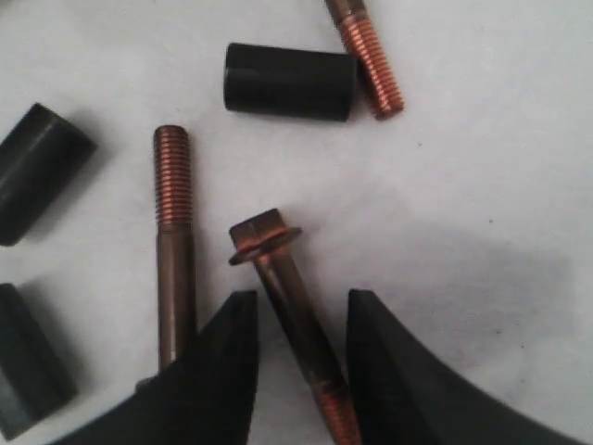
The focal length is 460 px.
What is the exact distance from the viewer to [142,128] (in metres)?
0.131

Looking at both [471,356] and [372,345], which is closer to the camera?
[372,345]

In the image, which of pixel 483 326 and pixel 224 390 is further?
pixel 483 326

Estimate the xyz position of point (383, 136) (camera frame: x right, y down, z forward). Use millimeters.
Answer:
(25, -19, 132)

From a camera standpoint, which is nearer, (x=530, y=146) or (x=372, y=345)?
(x=372, y=345)

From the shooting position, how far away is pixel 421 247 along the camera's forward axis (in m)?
0.129

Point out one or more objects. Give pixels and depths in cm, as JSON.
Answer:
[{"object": "copper bolt", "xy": [278, 278], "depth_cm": 11.5}]

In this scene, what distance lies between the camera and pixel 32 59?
0.132 m

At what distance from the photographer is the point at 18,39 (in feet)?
0.434

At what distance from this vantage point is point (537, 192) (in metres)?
0.131

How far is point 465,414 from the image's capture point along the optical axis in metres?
0.065

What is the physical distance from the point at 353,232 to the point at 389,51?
0.178 ft

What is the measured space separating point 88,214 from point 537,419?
0.134m

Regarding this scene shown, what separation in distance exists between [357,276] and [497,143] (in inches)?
2.20

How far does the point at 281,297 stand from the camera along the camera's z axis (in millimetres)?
116

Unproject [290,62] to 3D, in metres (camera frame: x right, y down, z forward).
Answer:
(-0.002, -0.037, 0.120)

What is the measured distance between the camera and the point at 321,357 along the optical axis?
116 millimetres
